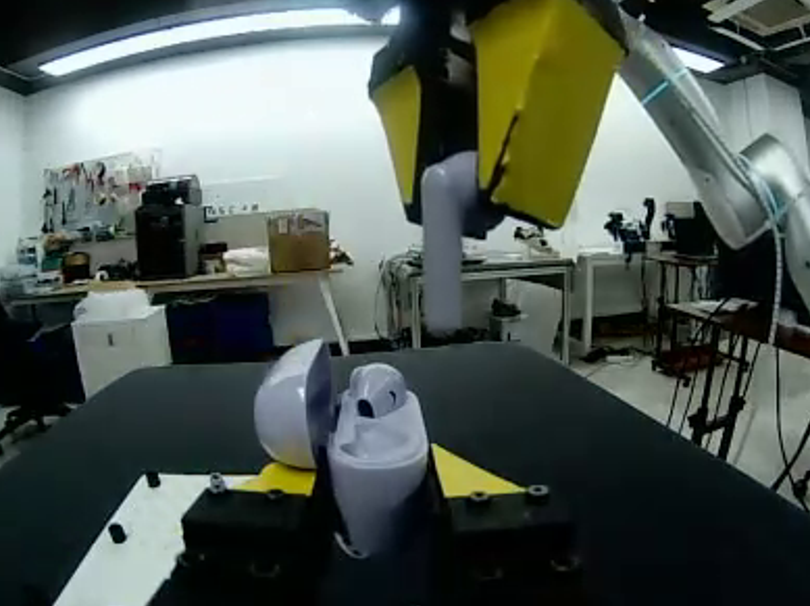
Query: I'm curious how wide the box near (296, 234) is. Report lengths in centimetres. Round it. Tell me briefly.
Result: About 33 centimetres.
